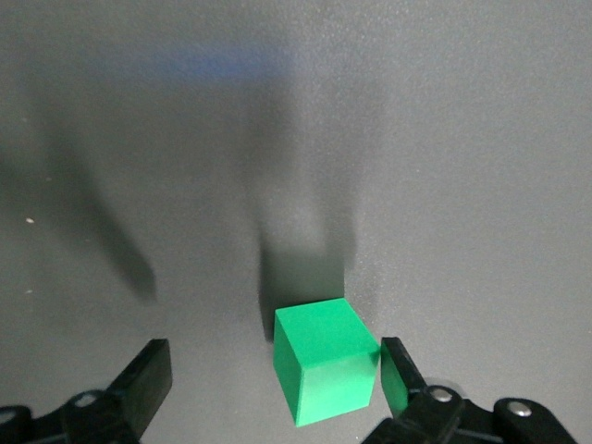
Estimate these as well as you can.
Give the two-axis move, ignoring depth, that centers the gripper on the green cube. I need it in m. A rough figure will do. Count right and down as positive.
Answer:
[0.02, -0.01]
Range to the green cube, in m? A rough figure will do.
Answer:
0.14
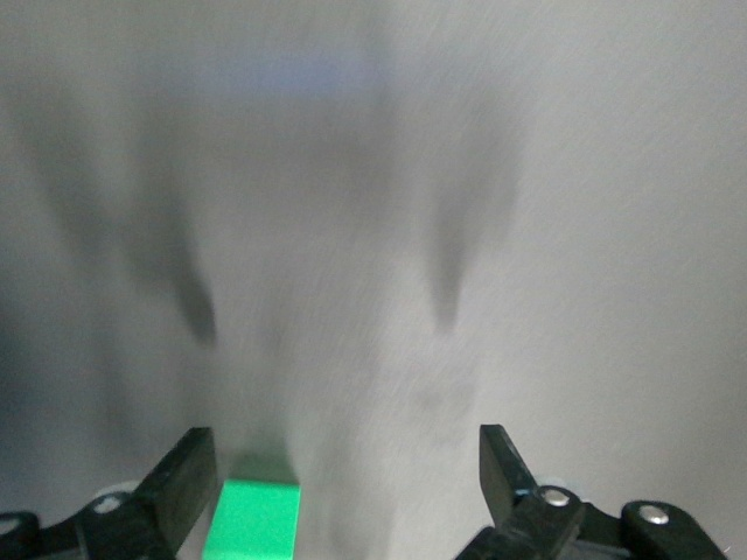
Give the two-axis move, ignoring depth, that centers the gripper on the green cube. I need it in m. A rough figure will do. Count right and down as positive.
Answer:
[-0.04, 0.04]
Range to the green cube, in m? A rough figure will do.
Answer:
0.19
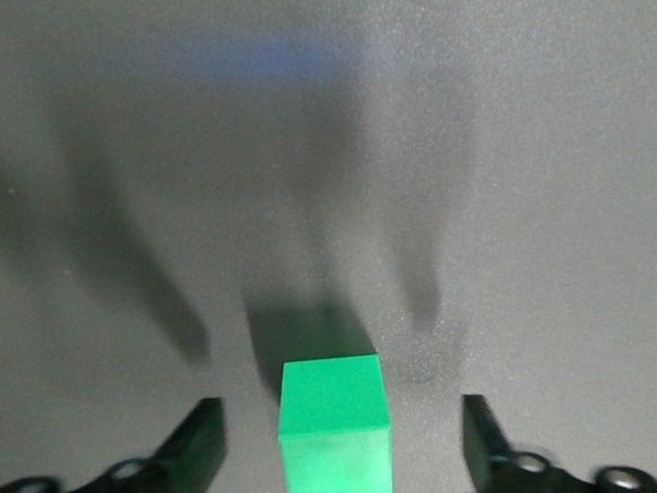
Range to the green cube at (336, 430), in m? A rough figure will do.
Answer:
0.13
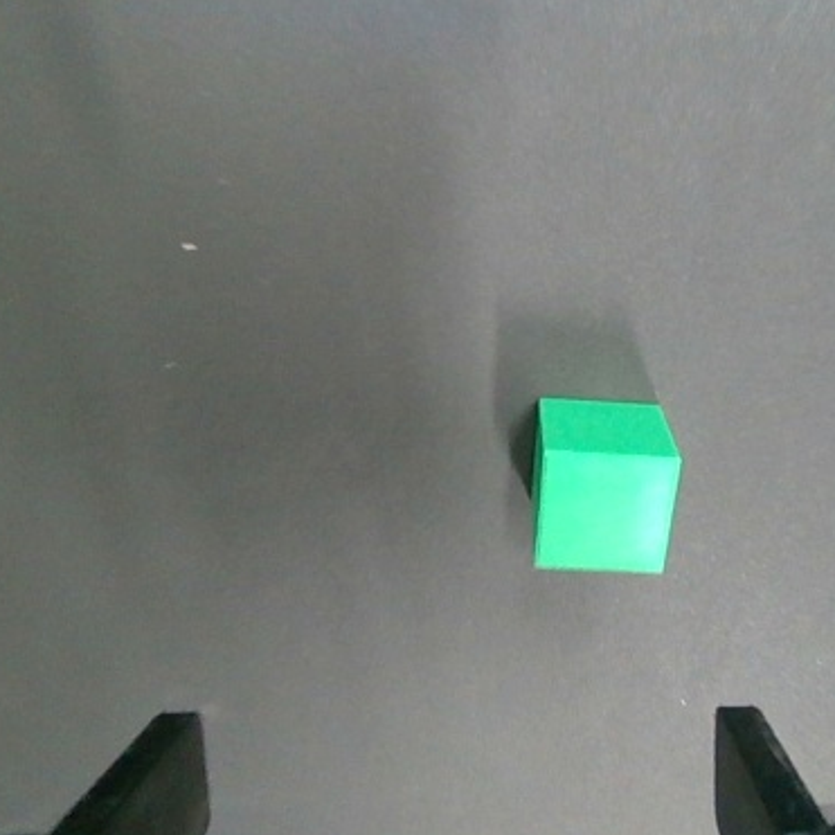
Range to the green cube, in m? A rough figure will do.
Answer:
0.22
